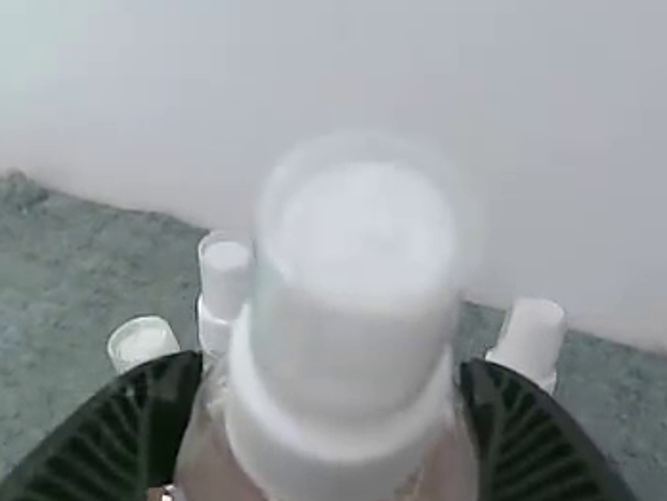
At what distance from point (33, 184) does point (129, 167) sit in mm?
80

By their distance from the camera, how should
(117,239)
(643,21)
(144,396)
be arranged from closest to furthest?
(144,396), (643,21), (117,239)

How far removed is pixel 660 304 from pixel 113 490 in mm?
410

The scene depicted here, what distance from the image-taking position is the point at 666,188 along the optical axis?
0.42 metres

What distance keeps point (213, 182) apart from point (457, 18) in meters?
0.19

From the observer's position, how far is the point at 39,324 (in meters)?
0.46

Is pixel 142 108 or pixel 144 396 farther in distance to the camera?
pixel 142 108

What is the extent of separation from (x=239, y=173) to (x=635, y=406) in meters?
0.25

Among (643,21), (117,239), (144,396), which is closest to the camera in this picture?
(144,396)

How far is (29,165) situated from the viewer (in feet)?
1.87

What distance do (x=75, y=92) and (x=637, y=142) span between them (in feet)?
1.07

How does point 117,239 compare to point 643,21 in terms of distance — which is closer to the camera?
point 643,21

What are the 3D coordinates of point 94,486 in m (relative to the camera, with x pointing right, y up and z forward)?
(-0.027, -0.026, 0.098)

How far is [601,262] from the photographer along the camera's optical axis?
0.46m

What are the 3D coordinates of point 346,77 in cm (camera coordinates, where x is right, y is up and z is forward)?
(0.7, 9.1, 45.0)

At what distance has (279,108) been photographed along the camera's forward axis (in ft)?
1.57

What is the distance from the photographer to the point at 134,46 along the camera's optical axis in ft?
1.60

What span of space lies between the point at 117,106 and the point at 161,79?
3.9 centimetres

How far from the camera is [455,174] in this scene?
45.8 centimetres

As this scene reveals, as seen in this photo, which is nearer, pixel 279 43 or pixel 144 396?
pixel 144 396

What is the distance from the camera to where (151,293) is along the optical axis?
48.6 cm

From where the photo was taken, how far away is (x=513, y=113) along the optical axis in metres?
0.43

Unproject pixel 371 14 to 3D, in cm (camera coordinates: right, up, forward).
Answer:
(1.9, 11.8, 42.3)
